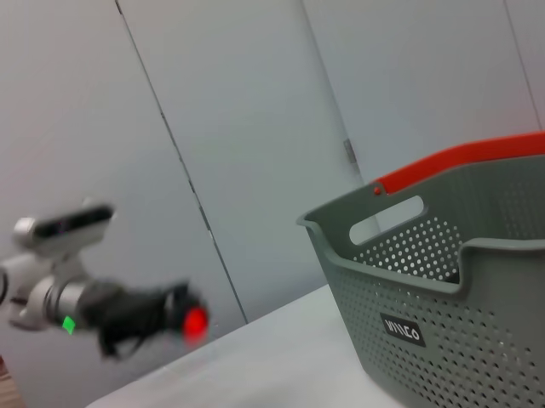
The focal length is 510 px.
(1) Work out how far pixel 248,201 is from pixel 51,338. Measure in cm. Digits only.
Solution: 42.7
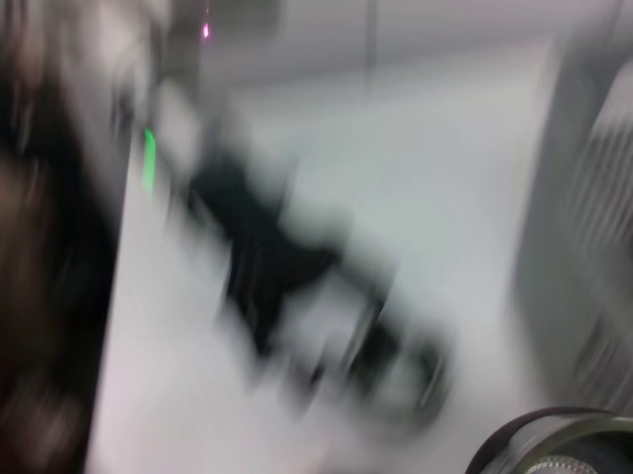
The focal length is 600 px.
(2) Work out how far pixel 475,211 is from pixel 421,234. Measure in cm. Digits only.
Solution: 5.3
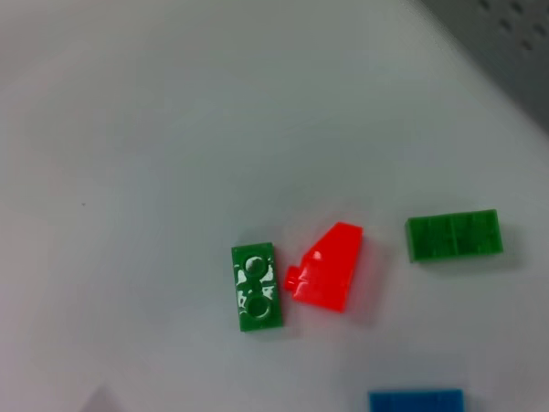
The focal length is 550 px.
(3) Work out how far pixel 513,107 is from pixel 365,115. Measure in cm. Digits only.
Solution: 5.9
